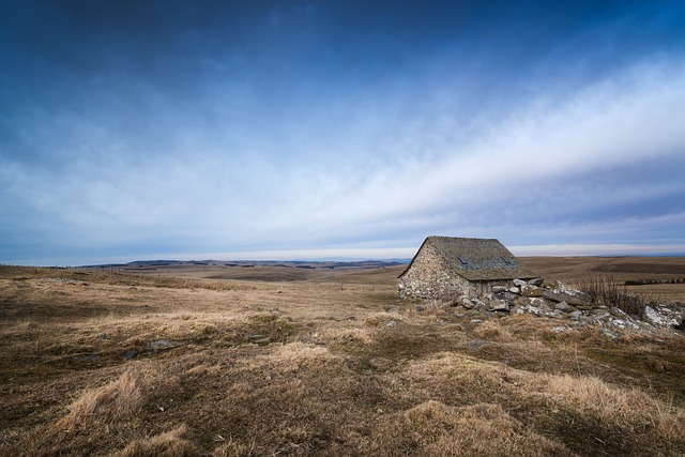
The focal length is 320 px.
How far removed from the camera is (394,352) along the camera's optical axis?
1134 centimetres

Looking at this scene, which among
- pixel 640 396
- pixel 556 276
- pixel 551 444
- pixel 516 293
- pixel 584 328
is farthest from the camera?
pixel 556 276

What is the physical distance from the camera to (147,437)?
5199 millimetres

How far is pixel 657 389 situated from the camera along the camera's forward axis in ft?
25.8

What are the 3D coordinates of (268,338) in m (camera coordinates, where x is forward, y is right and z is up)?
(13.00, -3.02, -4.48)

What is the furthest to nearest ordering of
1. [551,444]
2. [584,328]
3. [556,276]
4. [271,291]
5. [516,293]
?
[556,276], [271,291], [516,293], [584,328], [551,444]

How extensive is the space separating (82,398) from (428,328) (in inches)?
515

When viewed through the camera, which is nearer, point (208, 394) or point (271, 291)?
point (208, 394)

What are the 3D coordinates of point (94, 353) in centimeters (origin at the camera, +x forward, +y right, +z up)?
(1048, -811, -410)

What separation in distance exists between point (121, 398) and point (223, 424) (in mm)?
2273

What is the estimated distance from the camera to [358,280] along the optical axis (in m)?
78.8

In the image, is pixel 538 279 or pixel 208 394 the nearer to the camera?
pixel 208 394

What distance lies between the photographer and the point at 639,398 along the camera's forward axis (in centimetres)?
674

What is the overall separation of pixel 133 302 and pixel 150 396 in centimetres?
1713

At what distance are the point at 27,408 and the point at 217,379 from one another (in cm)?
357

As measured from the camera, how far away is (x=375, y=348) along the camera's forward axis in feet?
38.7

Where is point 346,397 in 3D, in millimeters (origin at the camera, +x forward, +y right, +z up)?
(7156, 84, -3779)

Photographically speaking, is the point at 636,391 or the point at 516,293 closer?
the point at 636,391

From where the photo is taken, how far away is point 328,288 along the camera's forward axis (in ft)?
147

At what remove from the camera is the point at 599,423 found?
5914mm

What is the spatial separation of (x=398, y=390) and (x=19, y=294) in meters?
23.3

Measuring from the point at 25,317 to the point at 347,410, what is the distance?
16645 mm

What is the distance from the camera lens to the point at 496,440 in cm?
514
